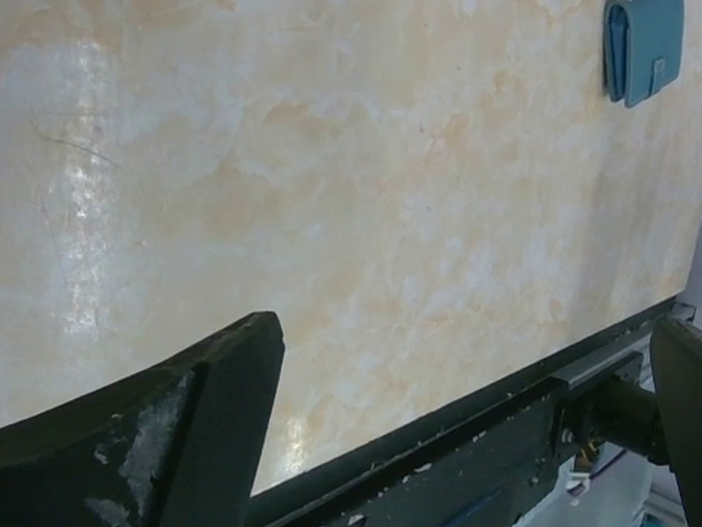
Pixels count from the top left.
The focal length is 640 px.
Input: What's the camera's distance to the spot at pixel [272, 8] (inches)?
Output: Maybe 9.8in.
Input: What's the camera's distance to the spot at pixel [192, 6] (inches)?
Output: Maybe 9.0in.
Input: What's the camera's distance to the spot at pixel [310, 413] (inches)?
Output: Maybe 12.9in.
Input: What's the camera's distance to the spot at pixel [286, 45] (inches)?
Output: Maybe 10.2in.
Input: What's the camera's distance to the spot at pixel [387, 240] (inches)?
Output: Maybe 13.1in.
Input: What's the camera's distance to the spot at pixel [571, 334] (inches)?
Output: Maybe 21.4in.
